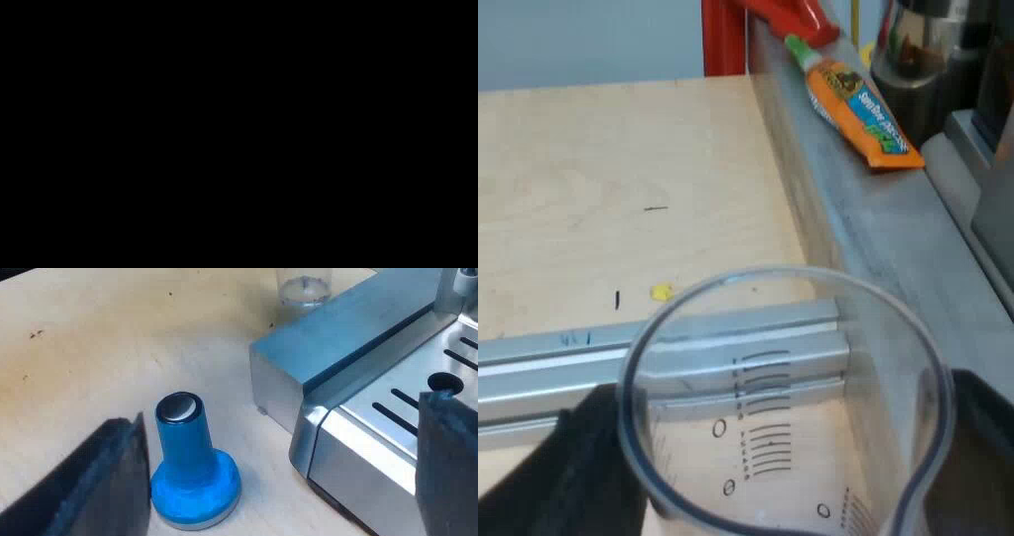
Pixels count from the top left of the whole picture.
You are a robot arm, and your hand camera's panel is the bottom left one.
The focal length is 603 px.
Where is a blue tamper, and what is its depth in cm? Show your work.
Location: (192, 464)
Endpoints: (160, 461), (234, 461)
Size in the image = 234 − 160 = 74 px
Actual size ≈ 4.3 cm
Depth = focal length × actual size ÷ size in the image = 603 × 4.3 ÷ 74 = 35.0 cm
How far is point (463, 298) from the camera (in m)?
0.368
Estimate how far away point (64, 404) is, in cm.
41.7
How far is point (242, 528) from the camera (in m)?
0.330
